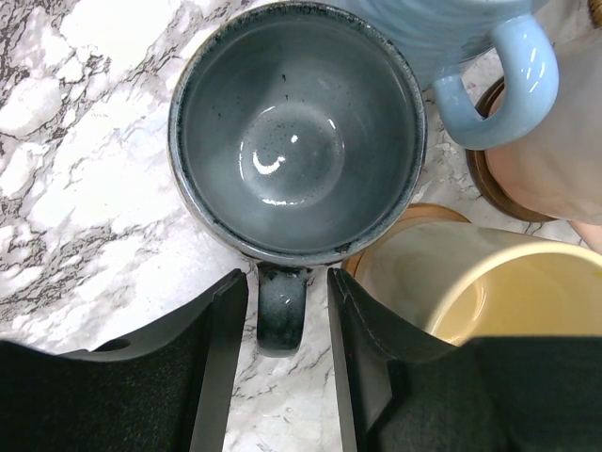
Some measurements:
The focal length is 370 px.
Width of the grey cup @ (x=297, y=120) please. I need it in mm.

76 mm

How much distance separates the camera from the grey cup @ (x=297, y=120) in mm?

142 mm

Camera distance of the tan mug @ (x=463, y=280) in mm?

110 mm

